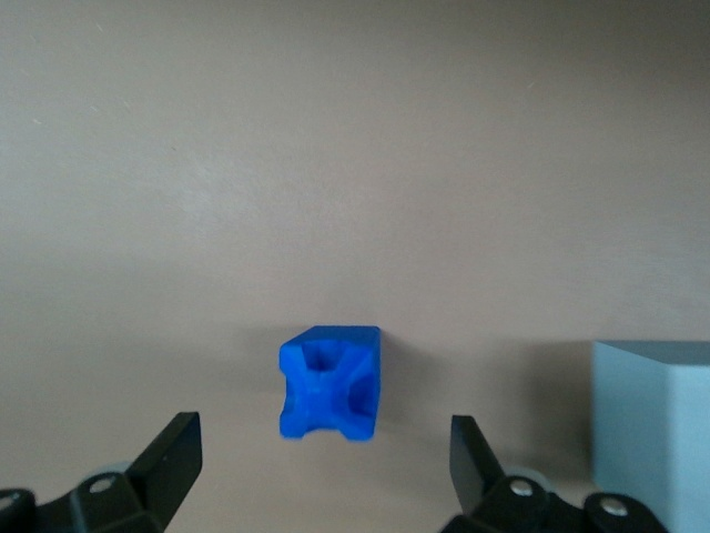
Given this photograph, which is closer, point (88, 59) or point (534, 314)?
point (534, 314)

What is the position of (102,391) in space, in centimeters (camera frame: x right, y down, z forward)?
(-17.6, 8.5, 28.9)

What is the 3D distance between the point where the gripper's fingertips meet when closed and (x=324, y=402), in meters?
0.037

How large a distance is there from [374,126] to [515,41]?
4.14 inches

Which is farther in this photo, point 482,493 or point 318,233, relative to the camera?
point 318,233

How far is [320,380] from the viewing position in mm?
193

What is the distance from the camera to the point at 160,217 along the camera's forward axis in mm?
288

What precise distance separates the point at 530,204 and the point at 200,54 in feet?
0.793

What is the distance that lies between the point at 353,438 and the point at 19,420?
0.255 metres

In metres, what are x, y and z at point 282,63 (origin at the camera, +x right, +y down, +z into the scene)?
(-0.052, -0.136, 0.284)

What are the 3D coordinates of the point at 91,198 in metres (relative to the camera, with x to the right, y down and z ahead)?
(-0.185, -0.048, 0.292)

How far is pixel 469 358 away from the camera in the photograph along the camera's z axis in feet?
0.893

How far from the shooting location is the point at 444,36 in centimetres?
27.6

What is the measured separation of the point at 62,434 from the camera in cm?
29.0

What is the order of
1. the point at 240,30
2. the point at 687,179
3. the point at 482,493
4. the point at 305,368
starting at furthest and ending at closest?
1. the point at 240,30
2. the point at 687,179
3. the point at 305,368
4. the point at 482,493

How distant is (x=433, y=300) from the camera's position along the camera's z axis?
274 millimetres

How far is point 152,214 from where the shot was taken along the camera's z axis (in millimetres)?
289

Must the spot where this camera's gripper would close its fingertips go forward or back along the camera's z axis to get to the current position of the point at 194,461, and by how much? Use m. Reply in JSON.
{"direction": "back", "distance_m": 0.019}

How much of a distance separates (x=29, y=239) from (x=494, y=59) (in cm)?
33.7

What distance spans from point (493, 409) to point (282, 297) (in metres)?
0.153

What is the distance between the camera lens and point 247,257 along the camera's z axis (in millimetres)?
283

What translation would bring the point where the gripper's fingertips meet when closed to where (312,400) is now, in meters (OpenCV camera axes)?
(-0.012, 0.007, 0.037)

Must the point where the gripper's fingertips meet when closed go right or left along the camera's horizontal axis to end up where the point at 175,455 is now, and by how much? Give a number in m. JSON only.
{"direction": "left", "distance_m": 0.043}

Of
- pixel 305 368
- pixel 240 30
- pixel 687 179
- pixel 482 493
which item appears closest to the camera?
pixel 482 493

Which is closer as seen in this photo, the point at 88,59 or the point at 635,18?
the point at 635,18

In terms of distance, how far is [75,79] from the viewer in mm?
294

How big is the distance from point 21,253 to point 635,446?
401 mm
